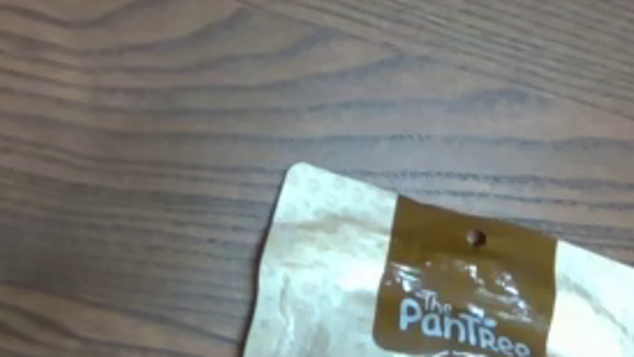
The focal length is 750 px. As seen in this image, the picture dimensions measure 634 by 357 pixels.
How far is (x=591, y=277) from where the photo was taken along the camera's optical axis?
297mm

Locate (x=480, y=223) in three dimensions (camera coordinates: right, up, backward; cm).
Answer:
(6.5, -1.8, -29.5)

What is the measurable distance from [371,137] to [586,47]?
10.2cm

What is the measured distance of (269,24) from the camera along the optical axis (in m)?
0.296

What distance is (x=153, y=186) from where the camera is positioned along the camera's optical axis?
0.929 ft

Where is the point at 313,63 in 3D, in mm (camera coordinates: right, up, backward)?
(-1, 44, -297)

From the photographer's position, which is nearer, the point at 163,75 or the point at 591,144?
the point at 163,75

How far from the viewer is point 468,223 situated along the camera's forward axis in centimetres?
29.4

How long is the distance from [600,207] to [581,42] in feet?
0.229

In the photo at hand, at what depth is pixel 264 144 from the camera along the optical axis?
0.953 ft

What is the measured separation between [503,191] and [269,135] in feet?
0.315

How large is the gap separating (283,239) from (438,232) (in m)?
0.060

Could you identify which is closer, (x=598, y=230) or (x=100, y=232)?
(x=100, y=232)

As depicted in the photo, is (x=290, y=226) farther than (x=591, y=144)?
No

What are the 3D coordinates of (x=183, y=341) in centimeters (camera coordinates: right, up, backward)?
(-4.8, -6.0, -27.8)

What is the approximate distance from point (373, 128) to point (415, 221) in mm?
40

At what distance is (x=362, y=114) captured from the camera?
297 millimetres

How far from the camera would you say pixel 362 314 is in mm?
263

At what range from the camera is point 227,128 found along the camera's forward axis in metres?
0.289

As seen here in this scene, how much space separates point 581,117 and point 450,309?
0.346 ft

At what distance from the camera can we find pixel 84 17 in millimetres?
288
